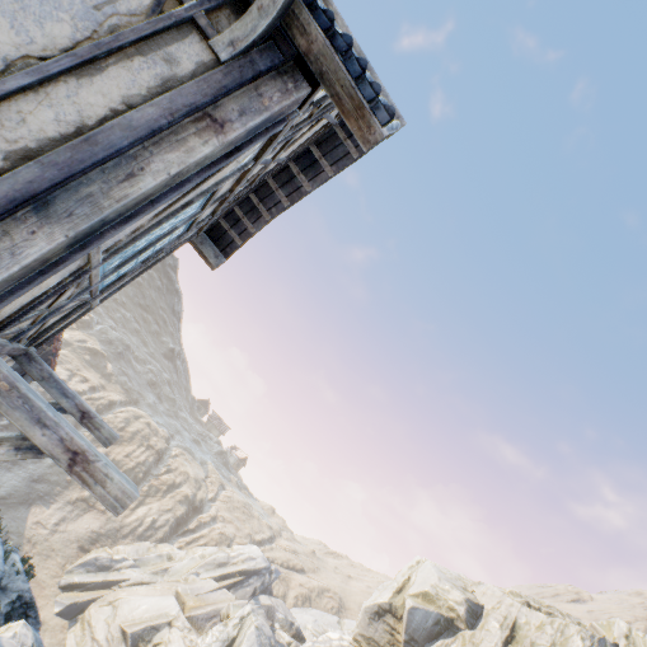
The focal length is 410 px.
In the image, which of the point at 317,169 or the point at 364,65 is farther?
the point at 317,169

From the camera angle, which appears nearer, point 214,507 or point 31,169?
point 31,169

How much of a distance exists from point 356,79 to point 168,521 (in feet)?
162

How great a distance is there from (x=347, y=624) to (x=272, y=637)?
13805mm

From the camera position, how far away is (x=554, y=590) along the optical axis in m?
76.6

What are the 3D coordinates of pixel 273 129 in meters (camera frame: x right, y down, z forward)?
(-0.41, -1.59, 3.33)

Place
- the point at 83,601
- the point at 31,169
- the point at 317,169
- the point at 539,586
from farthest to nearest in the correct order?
the point at 539,586 > the point at 83,601 > the point at 317,169 > the point at 31,169

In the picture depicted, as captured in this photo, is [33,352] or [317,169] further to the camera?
[317,169]

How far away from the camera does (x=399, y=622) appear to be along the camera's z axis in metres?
29.9

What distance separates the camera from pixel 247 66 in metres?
2.87

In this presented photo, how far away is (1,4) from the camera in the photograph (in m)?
2.21

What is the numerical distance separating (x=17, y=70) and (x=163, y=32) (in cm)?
91

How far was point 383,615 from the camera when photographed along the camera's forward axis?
100 feet

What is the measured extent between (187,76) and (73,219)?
4.01ft

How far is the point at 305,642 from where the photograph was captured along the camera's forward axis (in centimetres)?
3068

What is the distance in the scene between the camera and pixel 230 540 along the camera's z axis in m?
47.9

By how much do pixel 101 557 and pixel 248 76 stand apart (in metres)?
41.4

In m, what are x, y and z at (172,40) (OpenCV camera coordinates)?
(-1.00, -1.86, 2.66)

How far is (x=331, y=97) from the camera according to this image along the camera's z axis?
3054mm

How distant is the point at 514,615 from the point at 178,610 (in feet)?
76.7

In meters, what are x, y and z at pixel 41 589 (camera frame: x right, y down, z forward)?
(-19.64, 18.46, 27.88)

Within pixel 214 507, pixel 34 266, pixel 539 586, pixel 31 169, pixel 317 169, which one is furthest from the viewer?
pixel 539 586

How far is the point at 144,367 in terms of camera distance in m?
77.1
